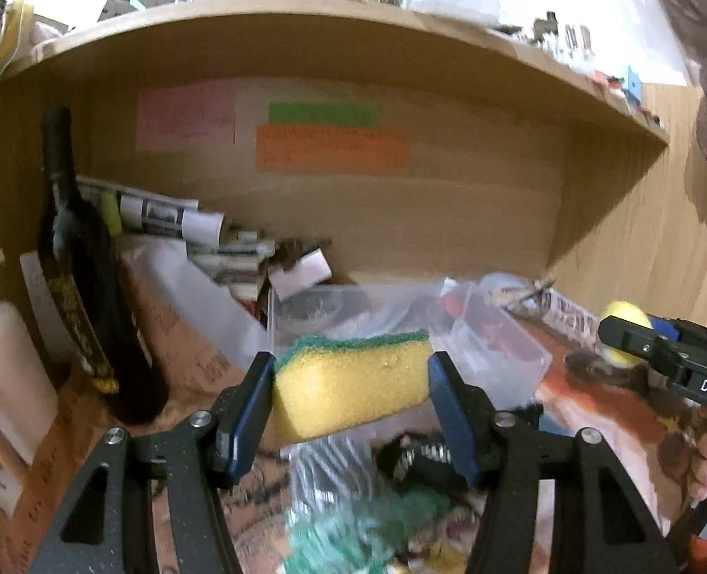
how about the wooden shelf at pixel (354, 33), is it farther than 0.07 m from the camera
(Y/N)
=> Y.
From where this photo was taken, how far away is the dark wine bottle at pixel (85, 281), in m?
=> 0.176 m.
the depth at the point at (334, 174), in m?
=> 0.398 m.
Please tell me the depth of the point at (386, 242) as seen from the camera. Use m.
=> 0.456 m.
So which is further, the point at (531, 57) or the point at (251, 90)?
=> The point at (251, 90).
